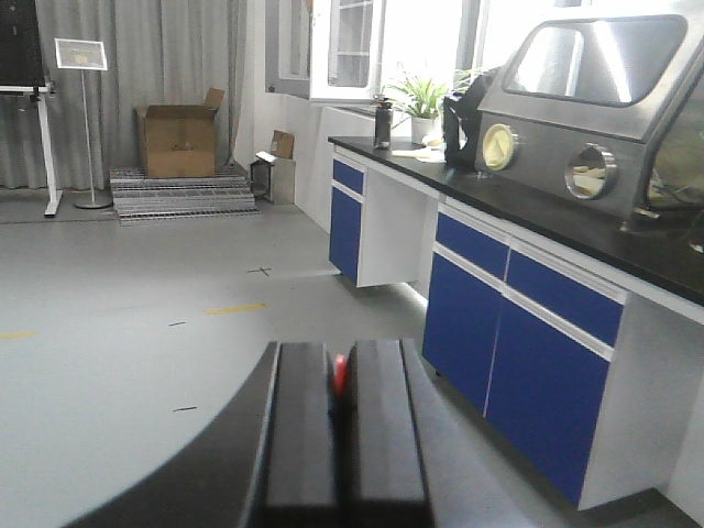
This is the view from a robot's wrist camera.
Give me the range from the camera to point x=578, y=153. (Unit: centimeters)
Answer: Close to 150.5cm.
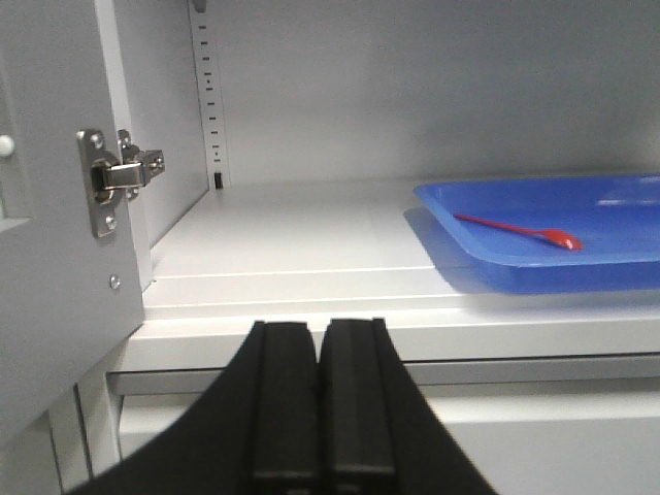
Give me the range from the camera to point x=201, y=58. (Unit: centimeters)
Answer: Close to 70.2cm.
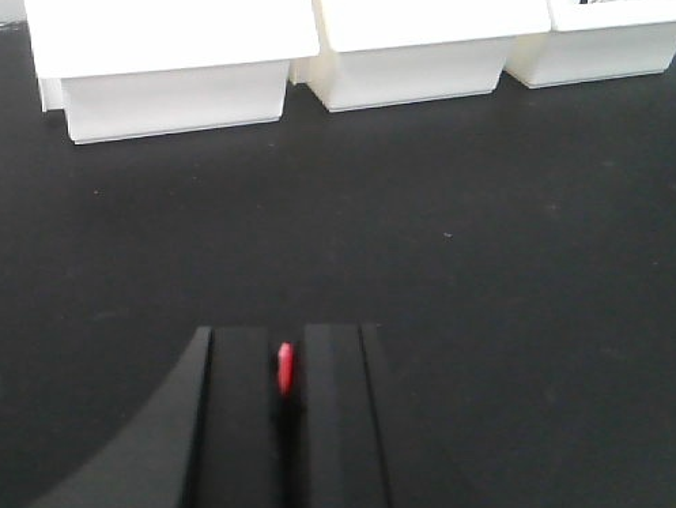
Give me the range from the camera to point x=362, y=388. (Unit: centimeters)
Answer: Close to 10.5cm.
